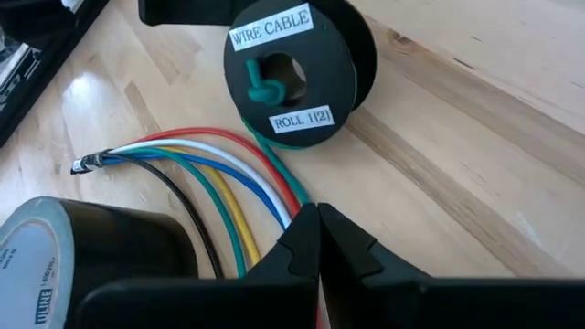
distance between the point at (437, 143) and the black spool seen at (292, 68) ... 3 in
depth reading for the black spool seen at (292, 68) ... 6 in
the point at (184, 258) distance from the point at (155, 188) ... 3 in
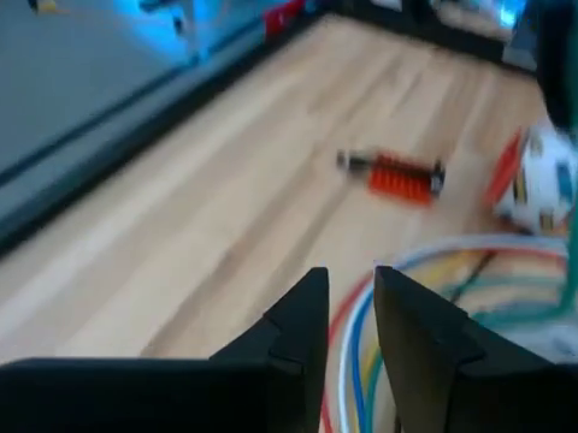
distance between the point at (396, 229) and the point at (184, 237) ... 7 in
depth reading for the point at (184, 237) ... 13 in
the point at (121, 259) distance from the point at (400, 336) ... 11 in
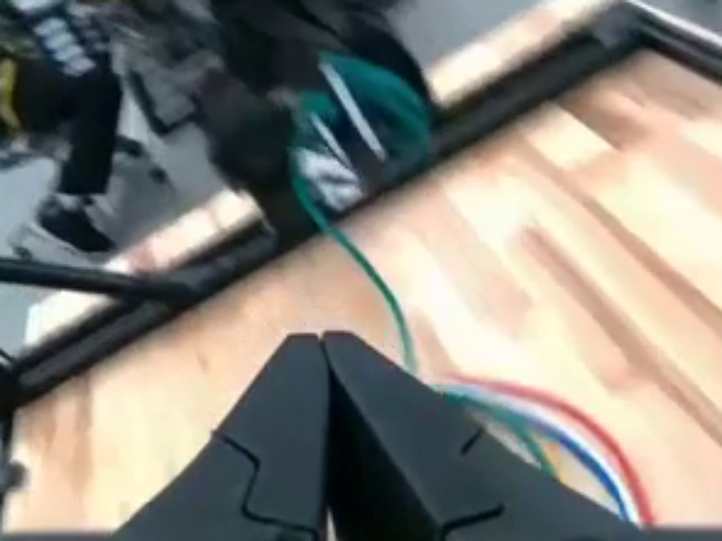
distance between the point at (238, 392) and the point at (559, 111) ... 15 in
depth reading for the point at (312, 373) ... 3 in
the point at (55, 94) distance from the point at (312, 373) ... 93 in
